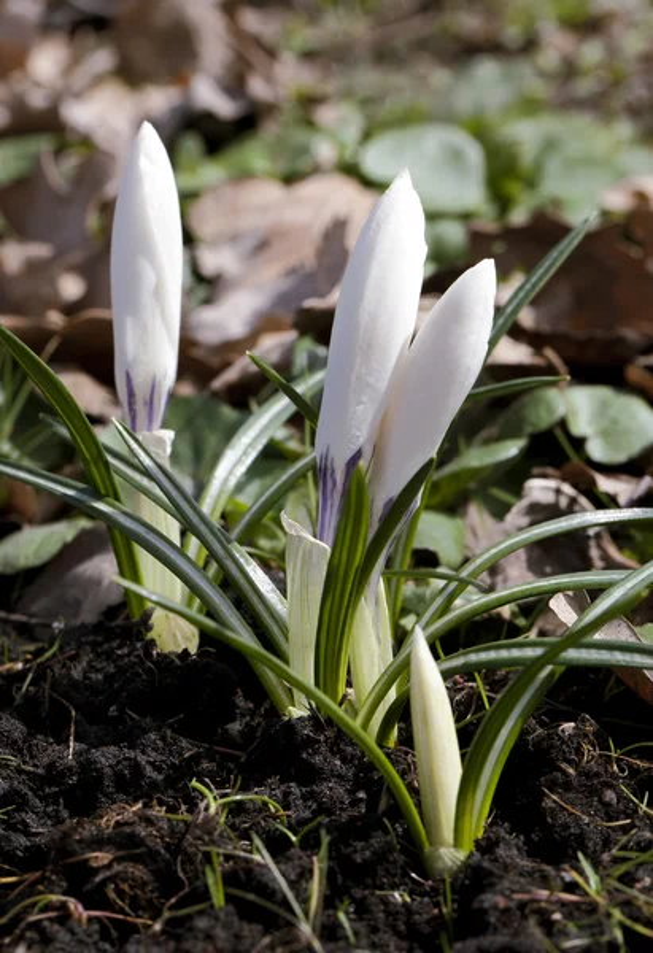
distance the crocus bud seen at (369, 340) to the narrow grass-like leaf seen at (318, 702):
4.3 cm
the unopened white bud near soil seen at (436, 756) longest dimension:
2.8 cm
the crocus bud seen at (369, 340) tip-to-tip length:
4.5 cm
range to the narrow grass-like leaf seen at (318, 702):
20.8 cm
